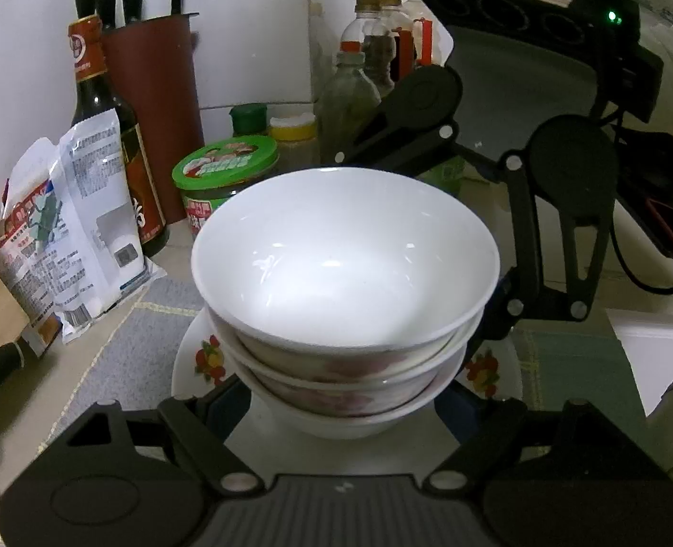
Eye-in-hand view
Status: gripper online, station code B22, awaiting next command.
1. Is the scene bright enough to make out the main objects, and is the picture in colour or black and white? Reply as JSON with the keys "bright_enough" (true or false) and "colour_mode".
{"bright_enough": true, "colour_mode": "colour"}
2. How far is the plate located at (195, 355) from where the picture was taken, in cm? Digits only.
17.9
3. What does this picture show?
A black gripper is at a stack of white bowls on a plate, with jars, bottles and food packets on the counter behind.
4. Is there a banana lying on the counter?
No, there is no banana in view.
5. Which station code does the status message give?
Station code B22
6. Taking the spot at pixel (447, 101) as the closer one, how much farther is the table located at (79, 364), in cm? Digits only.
5.6
